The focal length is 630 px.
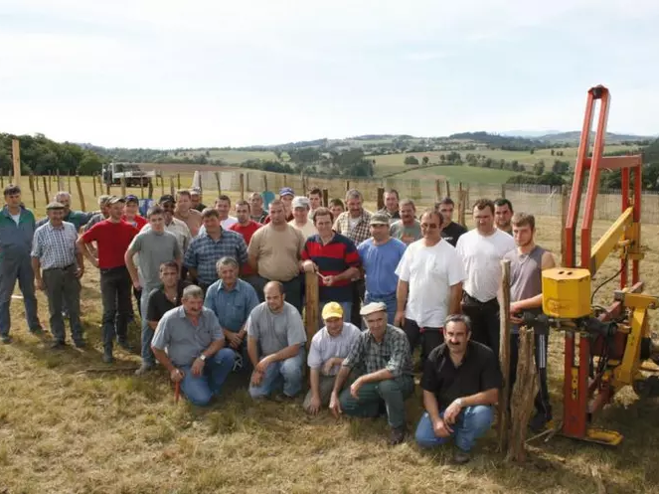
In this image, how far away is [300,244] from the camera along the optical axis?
6336mm

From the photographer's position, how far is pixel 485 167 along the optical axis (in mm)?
75772

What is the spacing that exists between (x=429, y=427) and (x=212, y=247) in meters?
2.91

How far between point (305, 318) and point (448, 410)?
1984 millimetres

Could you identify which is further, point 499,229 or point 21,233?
point 21,233

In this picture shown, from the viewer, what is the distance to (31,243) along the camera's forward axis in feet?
24.5

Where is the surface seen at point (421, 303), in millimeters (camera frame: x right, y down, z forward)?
(760, 466, 5211)

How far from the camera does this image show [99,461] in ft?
15.1

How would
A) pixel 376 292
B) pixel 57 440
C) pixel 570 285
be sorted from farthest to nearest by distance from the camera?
pixel 376 292 → pixel 57 440 → pixel 570 285

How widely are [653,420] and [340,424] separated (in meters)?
2.48

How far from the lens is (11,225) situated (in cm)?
732

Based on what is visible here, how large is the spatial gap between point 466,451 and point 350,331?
1.40 meters

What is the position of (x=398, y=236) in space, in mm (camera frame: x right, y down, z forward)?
(722, -115, 6671)

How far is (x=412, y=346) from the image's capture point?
5.45 m

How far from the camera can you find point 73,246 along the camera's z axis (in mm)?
7131

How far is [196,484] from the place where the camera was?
13.9 feet

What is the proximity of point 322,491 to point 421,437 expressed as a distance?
2.88ft

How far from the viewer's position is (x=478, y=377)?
451 centimetres

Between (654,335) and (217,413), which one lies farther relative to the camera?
(654,335)

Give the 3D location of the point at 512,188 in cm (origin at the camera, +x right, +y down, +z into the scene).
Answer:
(978, -314, 3399)

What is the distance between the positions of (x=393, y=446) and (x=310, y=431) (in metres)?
0.70

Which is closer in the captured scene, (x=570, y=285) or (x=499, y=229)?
(x=570, y=285)

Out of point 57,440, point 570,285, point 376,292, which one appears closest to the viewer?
point 570,285
